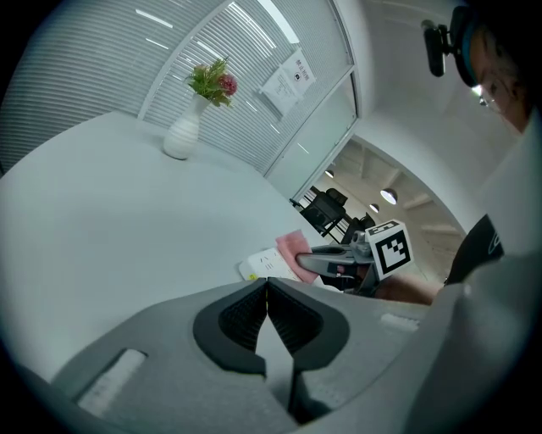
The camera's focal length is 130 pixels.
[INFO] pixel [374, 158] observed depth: 10.5 feet
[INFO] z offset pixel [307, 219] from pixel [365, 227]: 1.7 feet
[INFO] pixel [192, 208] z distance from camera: 0.7 feet
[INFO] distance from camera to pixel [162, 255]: 0.4 feet
